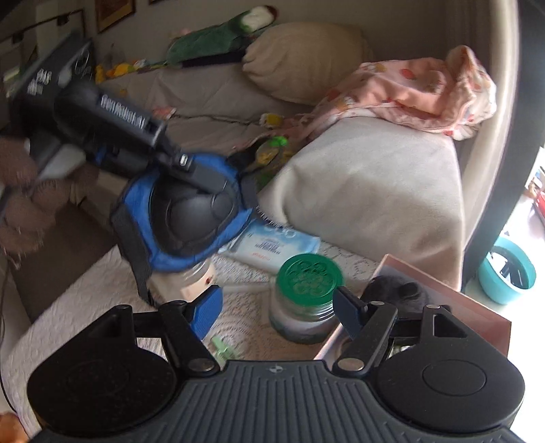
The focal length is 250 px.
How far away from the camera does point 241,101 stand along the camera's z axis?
947 mm

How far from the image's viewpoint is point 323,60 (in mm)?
691

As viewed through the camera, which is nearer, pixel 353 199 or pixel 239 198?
pixel 239 198

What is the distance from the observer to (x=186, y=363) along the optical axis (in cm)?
5.6

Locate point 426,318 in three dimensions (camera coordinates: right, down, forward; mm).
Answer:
(52, 30, 73)

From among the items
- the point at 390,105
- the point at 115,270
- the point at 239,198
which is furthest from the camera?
the point at 390,105

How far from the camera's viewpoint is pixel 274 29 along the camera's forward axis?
72.1 cm

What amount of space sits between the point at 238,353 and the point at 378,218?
230mm

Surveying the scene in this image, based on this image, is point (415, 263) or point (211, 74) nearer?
point (415, 263)

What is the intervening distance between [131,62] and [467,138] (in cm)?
203.9

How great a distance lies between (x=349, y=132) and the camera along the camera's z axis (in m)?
0.376

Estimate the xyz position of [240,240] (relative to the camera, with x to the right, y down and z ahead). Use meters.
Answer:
(-0.051, 0.013, 0.371)

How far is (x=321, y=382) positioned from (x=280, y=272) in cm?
19.2

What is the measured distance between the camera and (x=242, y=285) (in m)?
0.327

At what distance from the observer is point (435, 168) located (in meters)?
0.300

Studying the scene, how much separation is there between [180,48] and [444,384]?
123.9cm

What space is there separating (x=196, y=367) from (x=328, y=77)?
0.876 metres

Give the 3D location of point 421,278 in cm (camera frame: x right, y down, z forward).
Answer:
(16.4, 5.4, 25.0)

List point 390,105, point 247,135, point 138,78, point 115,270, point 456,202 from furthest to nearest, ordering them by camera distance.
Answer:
1. point 138,78
2. point 247,135
3. point 390,105
4. point 115,270
5. point 456,202

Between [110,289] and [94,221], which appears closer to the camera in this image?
[110,289]

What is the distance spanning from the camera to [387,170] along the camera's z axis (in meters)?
0.291

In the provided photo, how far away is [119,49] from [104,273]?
2.048m

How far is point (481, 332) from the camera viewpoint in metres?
0.213
